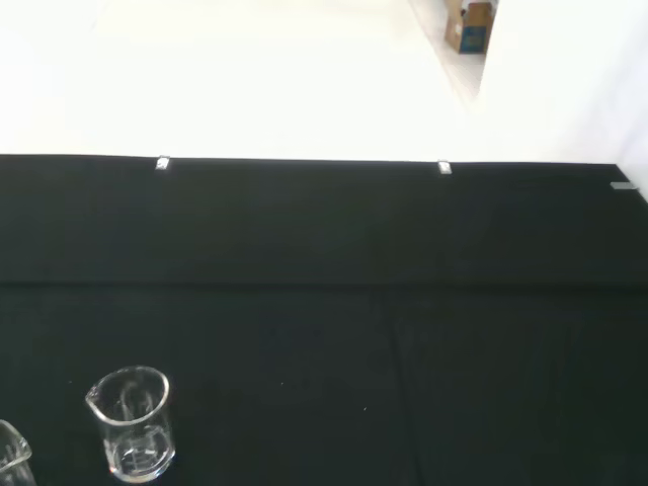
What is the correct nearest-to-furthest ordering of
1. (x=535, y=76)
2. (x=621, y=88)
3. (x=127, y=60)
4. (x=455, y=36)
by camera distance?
1. (x=621, y=88)
2. (x=535, y=76)
3. (x=127, y=60)
4. (x=455, y=36)

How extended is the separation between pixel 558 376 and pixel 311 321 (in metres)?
0.31

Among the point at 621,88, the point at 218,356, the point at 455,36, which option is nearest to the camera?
the point at 218,356

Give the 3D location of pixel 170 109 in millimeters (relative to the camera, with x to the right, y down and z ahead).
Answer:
(-446, -383, 1774)

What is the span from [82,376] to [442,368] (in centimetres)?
41.6

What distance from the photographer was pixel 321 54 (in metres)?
2.19

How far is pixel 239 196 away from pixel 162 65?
3.864 ft

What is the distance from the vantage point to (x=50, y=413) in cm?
65.8

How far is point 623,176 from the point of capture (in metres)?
1.16

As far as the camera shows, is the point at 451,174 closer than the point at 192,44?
Yes

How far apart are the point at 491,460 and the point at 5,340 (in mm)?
566

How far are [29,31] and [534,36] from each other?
1551 mm

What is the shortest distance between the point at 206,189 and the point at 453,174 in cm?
43.8

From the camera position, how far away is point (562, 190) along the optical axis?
3.600ft

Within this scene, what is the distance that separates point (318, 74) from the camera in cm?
205.4

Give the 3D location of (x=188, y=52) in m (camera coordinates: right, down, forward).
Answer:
(-0.467, -0.650, 2.107)

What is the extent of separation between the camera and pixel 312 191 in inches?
40.86

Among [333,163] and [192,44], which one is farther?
[192,44]

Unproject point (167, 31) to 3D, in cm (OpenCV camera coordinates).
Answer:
(-57.0, -76.0, 223.1)

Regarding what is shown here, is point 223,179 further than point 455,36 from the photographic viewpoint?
No

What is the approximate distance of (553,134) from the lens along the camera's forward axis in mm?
1414

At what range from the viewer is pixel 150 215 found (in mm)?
950

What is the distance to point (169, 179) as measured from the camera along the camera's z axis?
1034 millimetres
